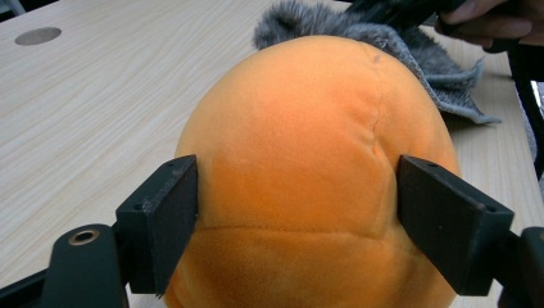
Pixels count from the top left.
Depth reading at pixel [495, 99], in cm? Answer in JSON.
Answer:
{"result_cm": 24.5}
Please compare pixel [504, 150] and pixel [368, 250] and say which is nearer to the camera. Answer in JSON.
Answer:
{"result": "pixel [368, 250]"}
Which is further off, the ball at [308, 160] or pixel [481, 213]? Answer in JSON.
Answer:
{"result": "ball at [308, 160]"}
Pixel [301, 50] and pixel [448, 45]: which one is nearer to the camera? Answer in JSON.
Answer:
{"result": "pixel [301, 50]"}
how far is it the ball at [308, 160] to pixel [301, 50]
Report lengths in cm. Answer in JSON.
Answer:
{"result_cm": 4.0}
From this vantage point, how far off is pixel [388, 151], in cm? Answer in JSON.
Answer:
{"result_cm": 8.9}
